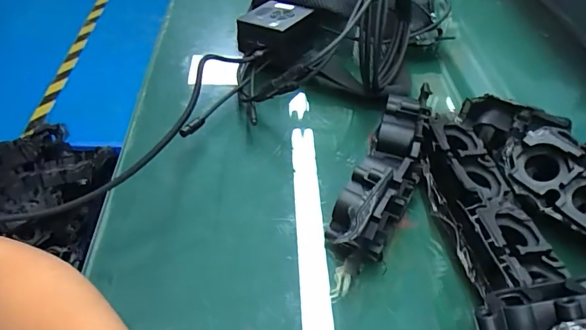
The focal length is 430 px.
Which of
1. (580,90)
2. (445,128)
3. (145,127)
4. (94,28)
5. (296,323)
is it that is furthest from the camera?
(94,28)

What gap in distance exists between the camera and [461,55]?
115.9 cm

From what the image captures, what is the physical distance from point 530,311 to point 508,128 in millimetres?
240

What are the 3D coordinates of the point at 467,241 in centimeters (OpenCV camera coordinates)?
(14.8, 6.5, 36.2)

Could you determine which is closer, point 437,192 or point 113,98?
point 437,192

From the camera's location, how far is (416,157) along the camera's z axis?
40.9 centimetres

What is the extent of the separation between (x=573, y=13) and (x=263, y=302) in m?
0.68

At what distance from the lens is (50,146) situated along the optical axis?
900 millimetres

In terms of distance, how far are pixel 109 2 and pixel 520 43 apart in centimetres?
185.6

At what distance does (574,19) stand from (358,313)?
0.60 meters

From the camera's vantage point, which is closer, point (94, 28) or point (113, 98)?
point (113, 98)

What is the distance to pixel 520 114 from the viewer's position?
1.399 feet

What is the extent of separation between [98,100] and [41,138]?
802 millimetres

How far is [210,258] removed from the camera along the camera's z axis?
35.3 cm

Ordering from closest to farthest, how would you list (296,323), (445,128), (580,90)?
(296,323) < (445,128) < (580,90)

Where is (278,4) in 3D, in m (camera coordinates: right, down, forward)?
(-0.019, -0.208, 0.552)

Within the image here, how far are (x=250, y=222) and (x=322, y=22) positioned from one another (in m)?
0.29

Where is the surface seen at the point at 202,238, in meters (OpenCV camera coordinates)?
(-0.077, 0.063, 0.367)

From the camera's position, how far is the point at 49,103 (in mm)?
1537

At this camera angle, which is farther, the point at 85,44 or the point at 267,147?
the point at 85,44

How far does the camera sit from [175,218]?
385 mm

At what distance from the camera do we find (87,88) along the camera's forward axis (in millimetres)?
1661

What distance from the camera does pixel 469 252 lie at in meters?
0.36
